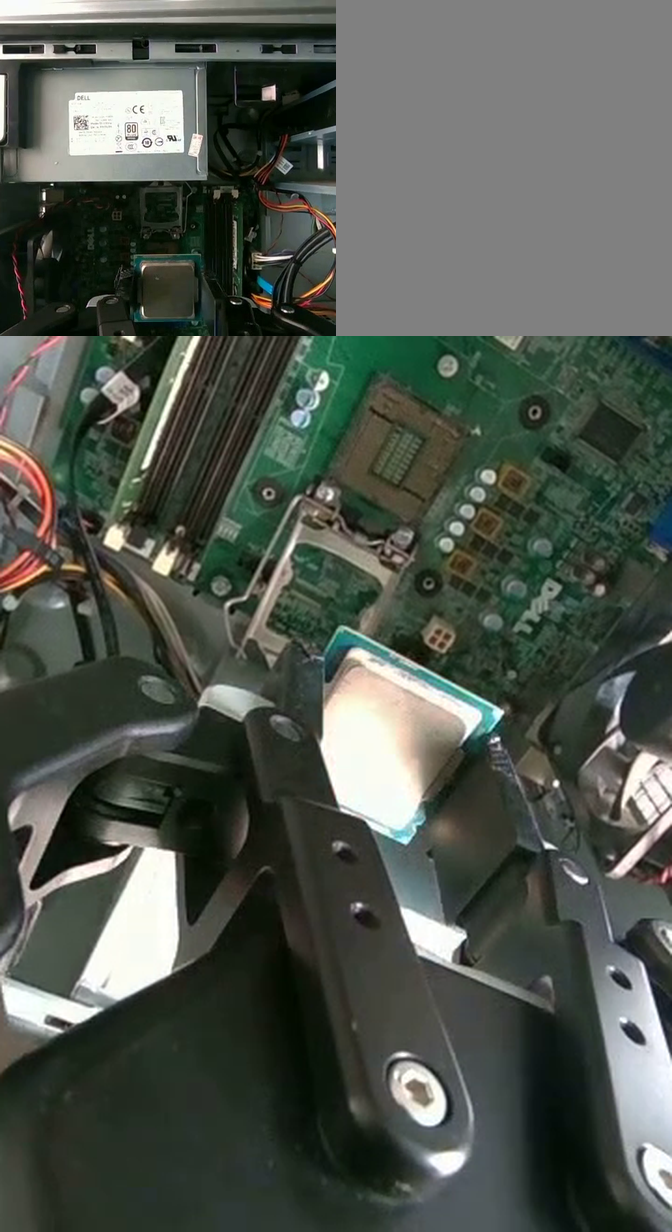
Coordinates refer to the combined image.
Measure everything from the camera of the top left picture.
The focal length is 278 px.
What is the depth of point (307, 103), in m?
0.259
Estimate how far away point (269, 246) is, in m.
0.335
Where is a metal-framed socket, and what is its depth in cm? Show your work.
Location: (159, 208)
Edges: (140, 208), (181, 208)
Size in the image = 181 − 140 = 41 px
Actual size ≈ 4.8 cm
Depth = focal length × actual size / size in the image = 278 × 4.8 / 41 = 32.5 cm
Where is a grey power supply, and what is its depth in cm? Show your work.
Location: (111, 122)
Edges: (28, 122), (206, 121)
Size in the image = √((206 − 28)² + (122 − 121)²) = 178 px
Actual size ≈ 12.1 cm
Depth = focal length × actual size / size in the image = 278 × 12.1 / 178 = 18.9 cm
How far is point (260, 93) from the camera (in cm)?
19.6
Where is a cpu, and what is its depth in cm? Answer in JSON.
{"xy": [168, 287], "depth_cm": 15.0}
